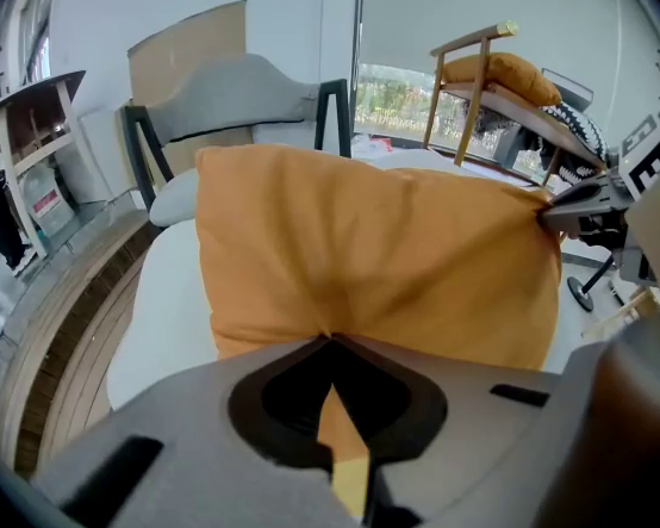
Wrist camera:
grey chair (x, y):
[234, 100]
